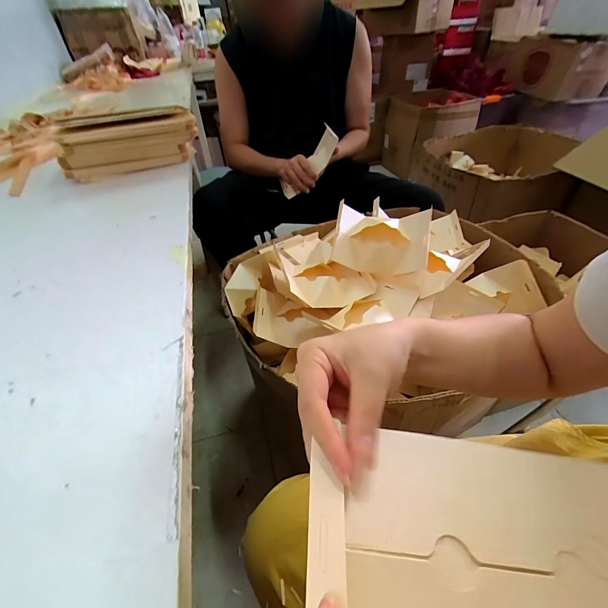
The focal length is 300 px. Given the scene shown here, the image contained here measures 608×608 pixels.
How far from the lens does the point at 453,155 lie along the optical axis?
1.648 metres

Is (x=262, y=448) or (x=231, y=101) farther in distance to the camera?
(x=231, y=101)

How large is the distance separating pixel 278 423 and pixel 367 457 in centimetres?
91.3

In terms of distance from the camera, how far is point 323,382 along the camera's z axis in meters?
0.191

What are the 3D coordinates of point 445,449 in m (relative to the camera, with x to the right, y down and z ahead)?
(0.089, 0.092, 0.192)

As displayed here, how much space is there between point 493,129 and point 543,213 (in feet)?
3.309

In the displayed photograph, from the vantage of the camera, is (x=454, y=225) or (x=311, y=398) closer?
(x=311, y=398)

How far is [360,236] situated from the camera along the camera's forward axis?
24.75 inches

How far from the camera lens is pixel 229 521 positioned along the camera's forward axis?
811mm

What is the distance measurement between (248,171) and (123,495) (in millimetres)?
1018

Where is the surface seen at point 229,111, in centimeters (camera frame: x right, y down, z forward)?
(-26.6, -68.5, 108.5)

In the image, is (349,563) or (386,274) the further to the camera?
(386,274)

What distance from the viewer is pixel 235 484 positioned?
2.848ft

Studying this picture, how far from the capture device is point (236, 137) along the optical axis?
1.142 metres

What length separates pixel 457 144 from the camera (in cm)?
167.4

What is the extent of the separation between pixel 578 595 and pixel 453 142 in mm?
1930

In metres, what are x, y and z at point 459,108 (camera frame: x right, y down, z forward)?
(1.042, -1.309, 2.045)

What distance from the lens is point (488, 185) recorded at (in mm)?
1164

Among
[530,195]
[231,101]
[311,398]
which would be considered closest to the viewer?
[311,398]

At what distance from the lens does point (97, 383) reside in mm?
286

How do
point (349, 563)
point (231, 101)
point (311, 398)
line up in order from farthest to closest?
point (231, 101) → point (311, 398) → point (349, 563)

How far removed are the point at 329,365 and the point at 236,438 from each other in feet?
2.919

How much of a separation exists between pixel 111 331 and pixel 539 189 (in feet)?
4.945
